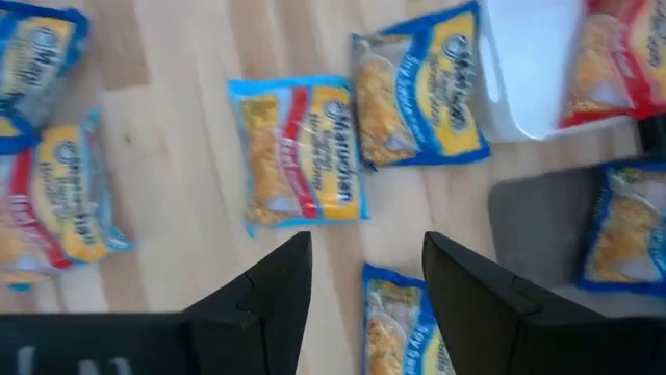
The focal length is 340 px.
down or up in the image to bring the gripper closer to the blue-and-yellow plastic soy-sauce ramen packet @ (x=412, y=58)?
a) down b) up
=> b) up
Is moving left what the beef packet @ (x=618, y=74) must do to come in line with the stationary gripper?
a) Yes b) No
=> a) Yes
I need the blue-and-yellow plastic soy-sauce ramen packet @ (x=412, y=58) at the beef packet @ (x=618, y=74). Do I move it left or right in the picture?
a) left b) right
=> b) right
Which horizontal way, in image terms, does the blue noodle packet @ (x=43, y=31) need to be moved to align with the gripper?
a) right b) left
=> a) right
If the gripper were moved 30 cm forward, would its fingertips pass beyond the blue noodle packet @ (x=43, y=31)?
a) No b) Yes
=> b) Yes
